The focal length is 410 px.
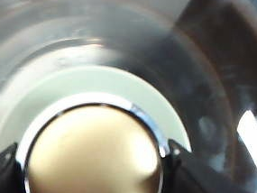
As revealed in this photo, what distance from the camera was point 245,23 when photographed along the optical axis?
0.176 metres

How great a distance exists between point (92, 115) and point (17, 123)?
0.116ft

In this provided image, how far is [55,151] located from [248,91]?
0.098 m

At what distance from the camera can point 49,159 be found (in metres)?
0.114

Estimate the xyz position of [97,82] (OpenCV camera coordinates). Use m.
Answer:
(-0.010, -0.005, 0.132)

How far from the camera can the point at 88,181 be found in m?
0.114

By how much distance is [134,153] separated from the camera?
0.116m

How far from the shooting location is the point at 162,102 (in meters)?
0.145

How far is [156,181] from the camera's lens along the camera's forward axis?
117 millimetres

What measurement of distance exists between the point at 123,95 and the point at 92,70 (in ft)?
0.043

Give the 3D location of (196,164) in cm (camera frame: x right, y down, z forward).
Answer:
(1.8, 1.8, 11.4)

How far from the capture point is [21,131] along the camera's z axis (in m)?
0.134

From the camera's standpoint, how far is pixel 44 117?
11.5 centimetres

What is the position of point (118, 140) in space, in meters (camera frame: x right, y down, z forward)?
(-0.003, 0.012, 0.115)

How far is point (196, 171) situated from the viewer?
110 mm
